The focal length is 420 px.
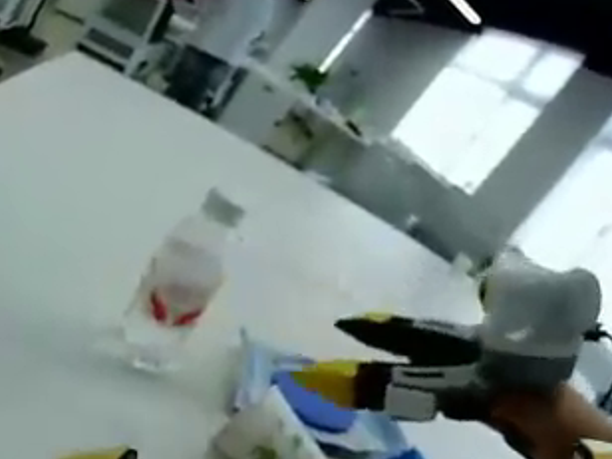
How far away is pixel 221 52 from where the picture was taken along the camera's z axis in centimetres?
262.4

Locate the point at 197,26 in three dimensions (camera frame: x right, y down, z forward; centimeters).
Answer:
(-76.0, -140.1, 260.1)

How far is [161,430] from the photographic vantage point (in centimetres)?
29.8

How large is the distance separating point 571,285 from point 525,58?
14.118 feet

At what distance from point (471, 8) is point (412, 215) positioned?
3.159m

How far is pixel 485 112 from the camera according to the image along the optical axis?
3.739 m

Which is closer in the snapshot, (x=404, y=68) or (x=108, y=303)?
(x=108, y=303)

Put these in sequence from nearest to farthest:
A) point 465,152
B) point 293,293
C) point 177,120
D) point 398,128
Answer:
point 293,293, point 177,120, point 465,152, point 398,128

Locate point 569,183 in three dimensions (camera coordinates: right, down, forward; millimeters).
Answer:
(1964, -394, 2725)

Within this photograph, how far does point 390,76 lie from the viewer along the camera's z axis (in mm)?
5316

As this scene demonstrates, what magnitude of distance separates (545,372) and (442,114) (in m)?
4.439

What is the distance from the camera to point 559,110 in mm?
3035

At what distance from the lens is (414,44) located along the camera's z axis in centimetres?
520.0

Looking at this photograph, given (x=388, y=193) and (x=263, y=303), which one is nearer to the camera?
(x=263, y=303)

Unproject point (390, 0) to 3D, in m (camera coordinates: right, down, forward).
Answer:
(1.176, -3.459, 5.575)

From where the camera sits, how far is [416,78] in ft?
15.963

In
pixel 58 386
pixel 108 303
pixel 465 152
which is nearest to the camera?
pixel 58 386

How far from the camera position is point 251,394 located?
14.82 inches

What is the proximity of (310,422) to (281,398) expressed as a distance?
0.098m

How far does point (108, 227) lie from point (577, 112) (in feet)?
11.729

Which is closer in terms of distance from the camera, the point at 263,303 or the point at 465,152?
the point at 263,303

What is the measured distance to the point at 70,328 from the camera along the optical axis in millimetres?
321

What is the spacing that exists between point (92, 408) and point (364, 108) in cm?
554.3
